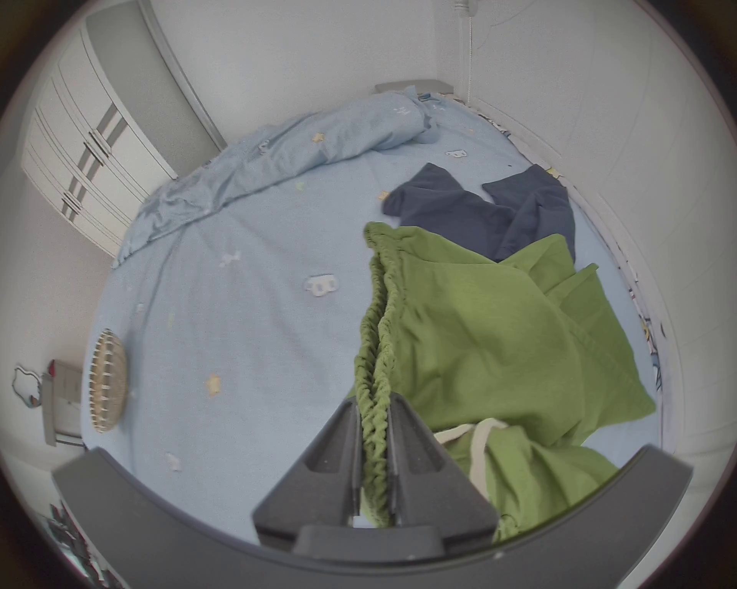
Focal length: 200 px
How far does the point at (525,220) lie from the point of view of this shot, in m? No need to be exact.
0.25
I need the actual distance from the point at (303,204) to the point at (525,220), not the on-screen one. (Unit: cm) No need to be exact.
40
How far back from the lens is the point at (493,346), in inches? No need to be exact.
6
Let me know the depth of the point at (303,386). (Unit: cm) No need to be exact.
23
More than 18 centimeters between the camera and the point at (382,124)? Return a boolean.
True
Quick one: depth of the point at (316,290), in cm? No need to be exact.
28
